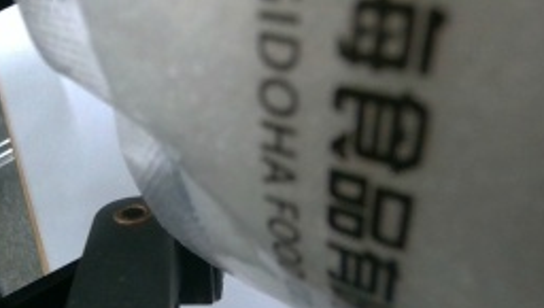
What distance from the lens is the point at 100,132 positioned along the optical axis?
0.258 metres

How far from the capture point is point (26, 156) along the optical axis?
0.856ft

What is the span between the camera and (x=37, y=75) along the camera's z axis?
0.294 m

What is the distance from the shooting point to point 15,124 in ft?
0.906

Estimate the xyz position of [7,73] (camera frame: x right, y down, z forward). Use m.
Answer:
(-0.177, -0.054, 0.300)

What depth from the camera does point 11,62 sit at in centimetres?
30.5

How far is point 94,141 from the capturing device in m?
0.256

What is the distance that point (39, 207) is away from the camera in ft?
0.788

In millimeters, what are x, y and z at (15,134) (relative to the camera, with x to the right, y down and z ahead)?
(-153, -11, 272)

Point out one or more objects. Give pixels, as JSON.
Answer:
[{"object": "printed bag", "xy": [449, 96]}]

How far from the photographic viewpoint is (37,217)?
237 millimetres

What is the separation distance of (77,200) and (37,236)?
2.5 centimetres
